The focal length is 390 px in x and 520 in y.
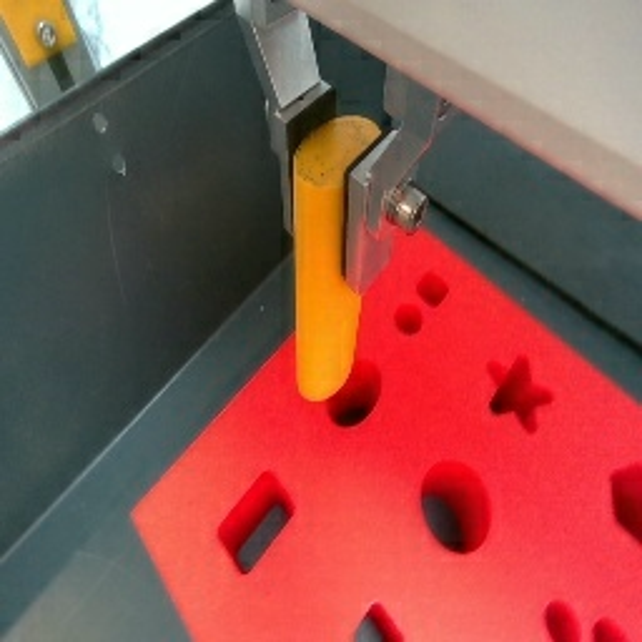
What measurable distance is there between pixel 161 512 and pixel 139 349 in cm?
9.8

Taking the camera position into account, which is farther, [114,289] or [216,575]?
[114,289]

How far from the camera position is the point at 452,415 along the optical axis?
0.220 m

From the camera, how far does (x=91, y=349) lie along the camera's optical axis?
245mm

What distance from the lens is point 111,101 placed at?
0.213m

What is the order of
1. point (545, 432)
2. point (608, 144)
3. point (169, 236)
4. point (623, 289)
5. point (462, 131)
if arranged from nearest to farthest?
1. point (608, 144)
2. point (545, 432)
3. point (169, 236)
4. point (623, 289)
5. point (462, 131)

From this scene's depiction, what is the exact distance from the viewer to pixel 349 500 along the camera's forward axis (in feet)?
0.662

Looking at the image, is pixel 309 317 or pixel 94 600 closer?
pixel 309 317

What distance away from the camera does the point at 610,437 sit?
0.211m

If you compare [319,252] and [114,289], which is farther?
[114,289]

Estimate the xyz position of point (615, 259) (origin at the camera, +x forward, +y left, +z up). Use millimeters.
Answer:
(287, -223, 34)

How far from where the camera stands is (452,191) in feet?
1.138

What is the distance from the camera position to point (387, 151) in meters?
0.111

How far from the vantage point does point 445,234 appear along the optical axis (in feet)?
1.137

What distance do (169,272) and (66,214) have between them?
0.225 feet

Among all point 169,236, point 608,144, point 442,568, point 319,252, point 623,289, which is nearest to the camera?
point 608,144

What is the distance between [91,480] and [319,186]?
23.6 cm

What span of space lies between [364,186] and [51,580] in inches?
10.18

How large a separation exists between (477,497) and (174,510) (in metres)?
0.161

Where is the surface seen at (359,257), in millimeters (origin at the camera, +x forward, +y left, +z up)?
(127, -15, 15)

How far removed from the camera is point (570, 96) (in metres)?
0.061

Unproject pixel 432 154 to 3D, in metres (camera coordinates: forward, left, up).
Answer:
(0.352, -0.107, 0.113)

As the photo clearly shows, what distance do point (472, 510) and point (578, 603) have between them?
0.053 metres
